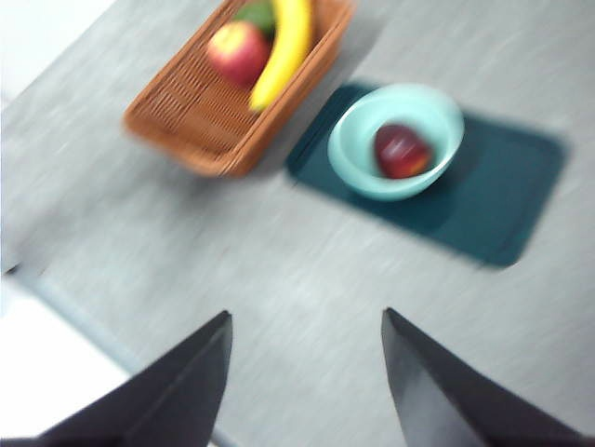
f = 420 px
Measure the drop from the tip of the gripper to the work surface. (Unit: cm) Approximately 27.0 cm.
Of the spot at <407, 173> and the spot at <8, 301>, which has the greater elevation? The spot at <407, 173>.
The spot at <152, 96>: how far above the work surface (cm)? Approximately 5.1 cm.
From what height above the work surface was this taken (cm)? Approximately 38.9 cm.
